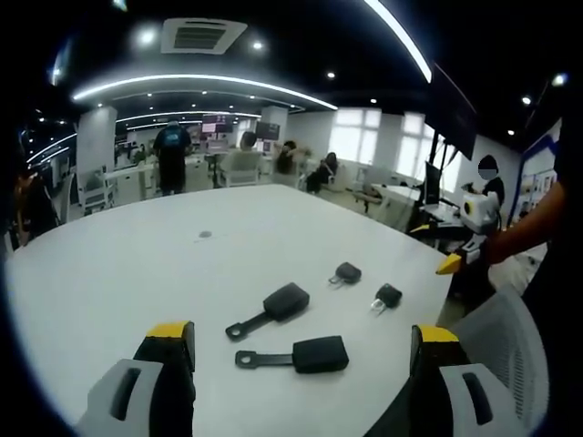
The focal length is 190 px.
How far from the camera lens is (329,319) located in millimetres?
320

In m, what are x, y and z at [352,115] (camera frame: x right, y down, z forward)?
(1.511, -3.395, 4.629)

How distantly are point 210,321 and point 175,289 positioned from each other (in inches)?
4.49

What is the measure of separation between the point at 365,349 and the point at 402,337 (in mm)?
84

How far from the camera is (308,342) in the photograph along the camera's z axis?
0.243 m

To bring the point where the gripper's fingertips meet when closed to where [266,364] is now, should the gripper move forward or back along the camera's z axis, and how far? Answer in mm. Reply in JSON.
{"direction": "forward", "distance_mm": 106}

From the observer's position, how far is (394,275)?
471mm

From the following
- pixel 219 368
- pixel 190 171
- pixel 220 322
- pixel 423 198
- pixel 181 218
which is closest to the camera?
pixel 219 368

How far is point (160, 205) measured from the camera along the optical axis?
71.2 centimetres

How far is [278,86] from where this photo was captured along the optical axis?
390.7cm

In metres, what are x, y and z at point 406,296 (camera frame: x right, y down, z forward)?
(0.255, 0.151, 0.394)

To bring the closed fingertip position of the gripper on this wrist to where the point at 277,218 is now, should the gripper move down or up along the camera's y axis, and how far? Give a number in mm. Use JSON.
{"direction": "up", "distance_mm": 114}

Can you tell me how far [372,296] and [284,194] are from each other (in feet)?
2.815

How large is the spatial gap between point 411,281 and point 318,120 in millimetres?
6302

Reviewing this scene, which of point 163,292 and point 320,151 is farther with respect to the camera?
point 320,151

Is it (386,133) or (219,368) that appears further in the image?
(386,133)

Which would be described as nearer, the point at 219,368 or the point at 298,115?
the point at 219,368

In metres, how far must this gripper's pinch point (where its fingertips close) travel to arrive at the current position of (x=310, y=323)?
0.215

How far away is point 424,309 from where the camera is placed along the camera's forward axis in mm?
348

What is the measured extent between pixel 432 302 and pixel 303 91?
224.65 inches

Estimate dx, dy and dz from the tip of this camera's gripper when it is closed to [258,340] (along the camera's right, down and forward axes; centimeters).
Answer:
(-6.8, 10.7, 14.3)

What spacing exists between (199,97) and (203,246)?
19.309 ft

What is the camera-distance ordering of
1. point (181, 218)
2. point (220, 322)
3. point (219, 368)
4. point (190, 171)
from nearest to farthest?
point (219, 368) < point (220, 322) < point (181, 218) < point (190, 171)

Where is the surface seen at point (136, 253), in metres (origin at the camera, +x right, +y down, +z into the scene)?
(-0.441, 0.054, 0.377)

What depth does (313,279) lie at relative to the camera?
421 mm

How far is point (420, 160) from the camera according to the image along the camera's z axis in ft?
12.172

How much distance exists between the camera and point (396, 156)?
13.555ft
